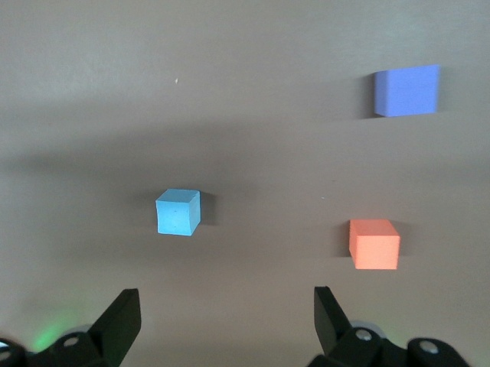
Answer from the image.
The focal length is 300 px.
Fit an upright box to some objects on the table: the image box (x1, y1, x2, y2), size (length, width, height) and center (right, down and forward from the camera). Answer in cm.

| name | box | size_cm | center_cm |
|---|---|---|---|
| light blue cube | [374, 65, 440, 117] | [6.7, 5.9, 6.0] | [21.7, -12.8, 40.4] |
| orange cube | [349, 219, 400, 269] | [7.0, 6.2, 5.9] | [20.7, 9.6, 48.4] |
| light blue cube | [156, 189, 201, 236] | [6.2, 6.2, 6.1] | [-10.9, 4.5, 51.3] |

